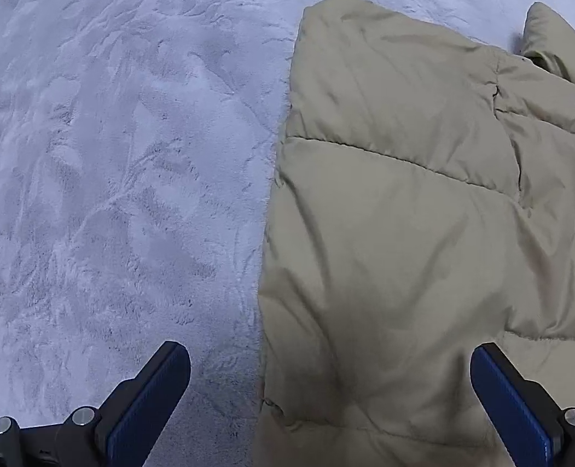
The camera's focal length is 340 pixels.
Query: In this picture, how far from the camera is the point at [180, 8]? In cm, please. Roughly is fine. Reply in plain English.
Result: The point at [180, 8] has a depth from the camera of 20 centimetres.
Query: Depth of the point at [362, 111] from the viewer? In cm, please. Roughly is fine. Reply in plain English.
Result: The distance from the camera to the point at [362, 111] comes out to 15 centimetres.
Query: Say the depth of the point at [231, 282]. In cm, please. Roughly is fine. Reply in plain English.
Result: The distance from the camera to the point at [231, 282] is 16 centimetres.
Query: I'm wondering how far the point at [197, 463] is from the point at [362, 111]. In cm, please. Roughly is fine. Reply in plain English.
Result: The straight-line distance between the point at [362, 111] and the point at [197, 463] is 19 centimetres.
Query: Distance of the point at [81, 366] from the lens? In cm, please. Roughly is fine. Reply in plain English.
Result: The image puts the point at [81, 366] at a depth of 15 centimetres.
Query: How far into the scene is the point at [98, 386], counting from the camera? In cm, please. Roughly is fine. Reply in plain English.
Result: The camera is separated from the point at [98, 386] by 15 centimetres.
Query: What's the depth to the point at [307, 155]? In cm, please. Roughly is fine. Reply in plain English.
Result: Looking through the camera, the point at [307, 155] is about 15 centimetres away.
Query: What's the spatial distance between the point at [98, 386] and the point at [180, 8]? In cm, please. Roughly is fine. Reply in plain English.
Result: Between the point at [98, 386] and the point at [180, 8], the distance is 25 centimetres.
